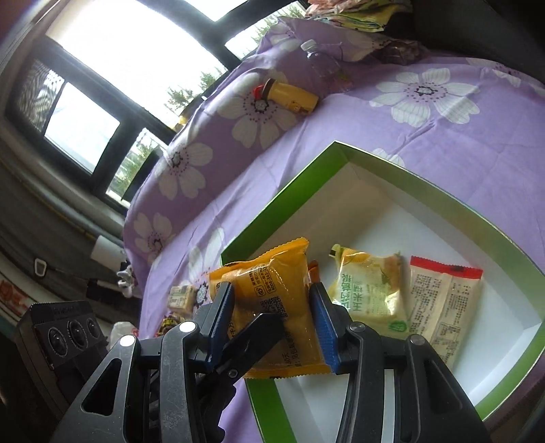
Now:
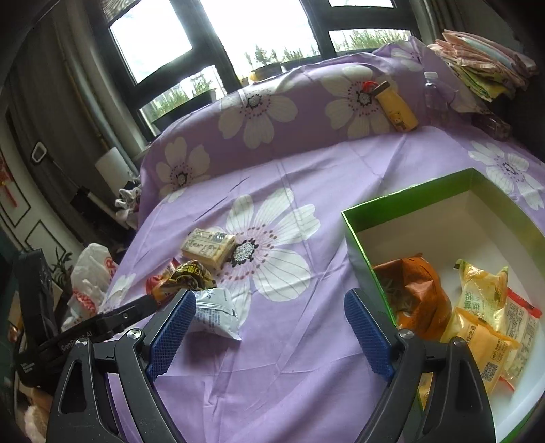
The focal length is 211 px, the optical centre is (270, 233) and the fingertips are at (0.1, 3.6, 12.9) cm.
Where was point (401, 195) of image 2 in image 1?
[269, 208]
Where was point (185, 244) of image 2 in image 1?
[168, 302]
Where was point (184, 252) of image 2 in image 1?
[170, 308]
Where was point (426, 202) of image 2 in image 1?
[302, 200]
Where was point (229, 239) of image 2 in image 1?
[189, 288]
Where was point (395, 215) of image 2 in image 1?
[272, 230]
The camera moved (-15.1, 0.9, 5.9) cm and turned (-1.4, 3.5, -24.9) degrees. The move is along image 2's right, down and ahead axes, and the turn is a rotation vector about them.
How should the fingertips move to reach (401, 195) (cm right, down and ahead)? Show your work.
In image 1: (269, 208)
Lens distortion: too large to triangulate
Depth ≈ 18.5 cm
Right of the camera ≈ 13.5 cm
Down from the camera ≈ -3.9 cm
From the fingertips = (right, down, depth) − fingertips = (13.5, -3.9, 18.5) − (0.1, 3.6, 12.9) = (13.4, -7.5, 5.6) cm
Between the fingers? no
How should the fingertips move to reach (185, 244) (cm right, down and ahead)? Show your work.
In image 1: (168, 302)
Lens distortion: too large to triangulate
Depth ≈ 34.8 cm
Right of the camera ≈ -15.0 cm
Down from the camera ≈ 2.0 cm
From the fingertips = (right, down, depth) − fingertips = (-15.0, 2.0, 34.8) − (0.1, 3.6, 12.9) = (-15.1, -1.6, 21.9) cm
Between the fingers? no
